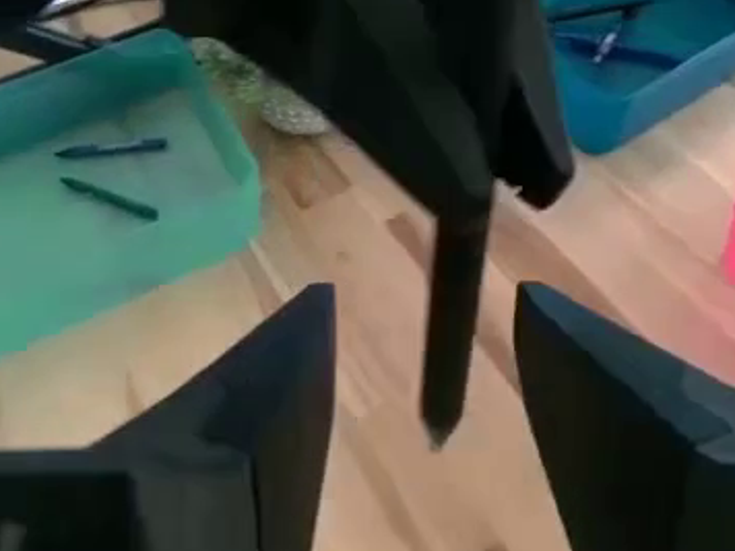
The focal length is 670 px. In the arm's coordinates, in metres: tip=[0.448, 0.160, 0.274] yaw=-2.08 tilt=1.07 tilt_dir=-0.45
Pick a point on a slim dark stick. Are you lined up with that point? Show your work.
Slim dark stick: pixel (461, 234)
Going straight down, the gripper lands: below the picture
Offset right in the picture ≈ 0.005 m
Offset up in the picture ≈ 0.009 m
Picture right, in the arm's axes = (cos(yaw), sin(yaw)) = (cos(-2.08), sin(-2.08)) = (-0.487, -0.873)
Picture up, in the arm's axes = (-sin(yaw), cos(yaw)) = (0.873, -0.487)
Move = offset right × picture right + offset up × picture up = 0.005 × (-0.487, -0.873) + 0.009 × (0.873, -0.487) = (0.005, -0.009) m
Target = tip + move = (0.448, 0.160) + (0.005, -0.009) = (0.453, 0.151) m
Distance to move = √(0.005² + (-0.009)²) = 0.010 m
Lined up (within 0.02 m)? 0.010 < 0.02, so yes
